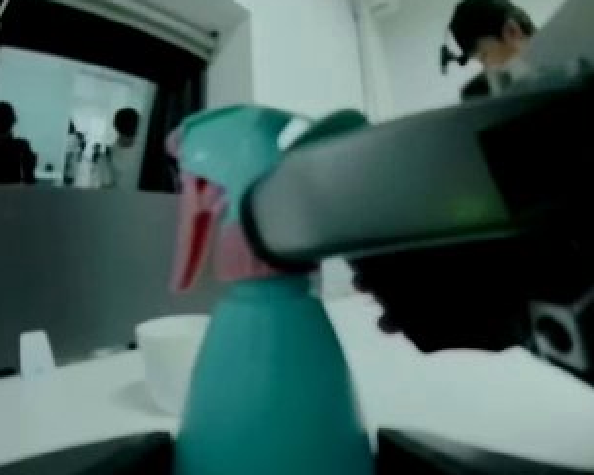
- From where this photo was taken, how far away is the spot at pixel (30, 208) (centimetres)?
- 29.9 cm.
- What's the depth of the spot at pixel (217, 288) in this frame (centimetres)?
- 52.7 cm.
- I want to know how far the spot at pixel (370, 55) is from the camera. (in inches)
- 73.9 in.
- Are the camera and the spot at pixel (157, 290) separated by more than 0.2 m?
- Yep.
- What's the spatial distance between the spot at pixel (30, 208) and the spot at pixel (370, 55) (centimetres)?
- 214.2 cm.
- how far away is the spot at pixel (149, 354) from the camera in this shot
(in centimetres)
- 21.2 cm.
